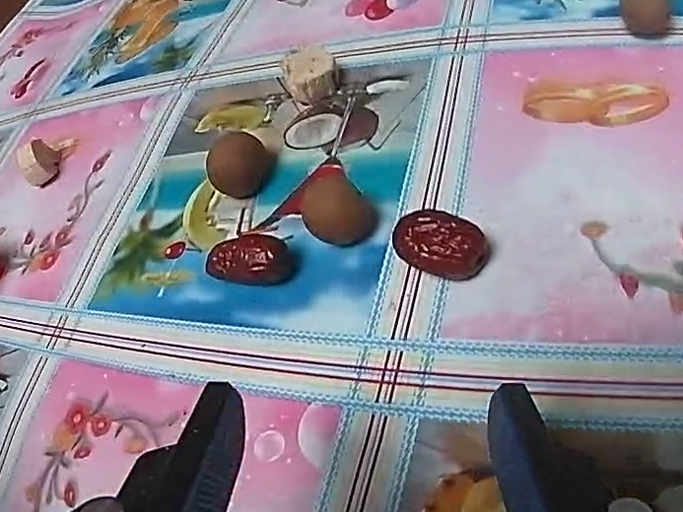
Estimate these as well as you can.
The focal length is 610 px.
Sweeping the wrinkled red date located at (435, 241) farther from the beige chunk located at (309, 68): fingers go on which side of the wrinkled red date, right or left, in the camera view?
=> left
Which edge should a side-to-side scan start from, right or left, if the brown fruit located at (238, 165) is meant to come ahead of the wrinkled red date?
=> left
